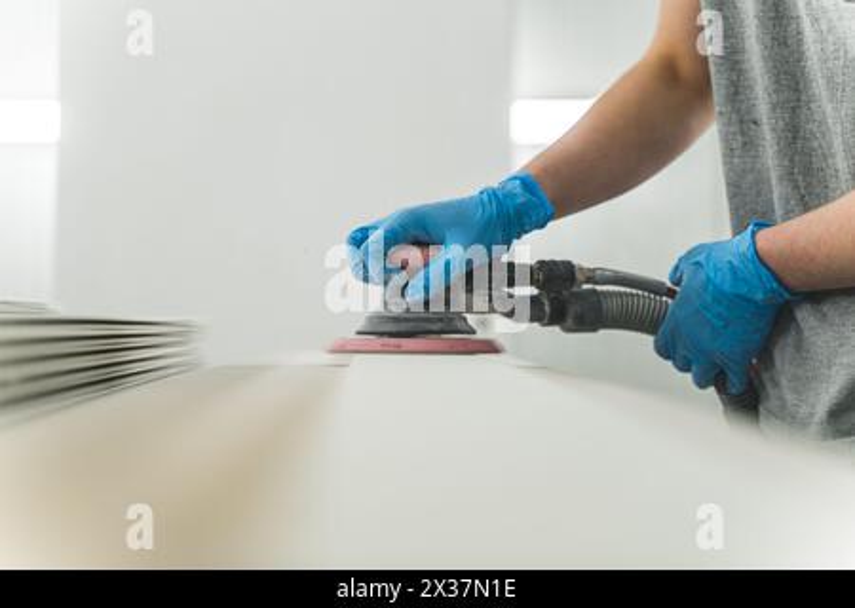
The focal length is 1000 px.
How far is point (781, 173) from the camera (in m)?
0.711
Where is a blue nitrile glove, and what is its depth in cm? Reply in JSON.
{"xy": [449, 232], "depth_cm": 84.5}
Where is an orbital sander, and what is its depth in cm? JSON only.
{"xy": [532, 306], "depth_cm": 84.2}
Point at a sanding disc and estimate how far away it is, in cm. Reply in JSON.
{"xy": [415, 346], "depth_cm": 88.7}
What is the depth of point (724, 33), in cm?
73.0
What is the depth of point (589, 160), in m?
0.854
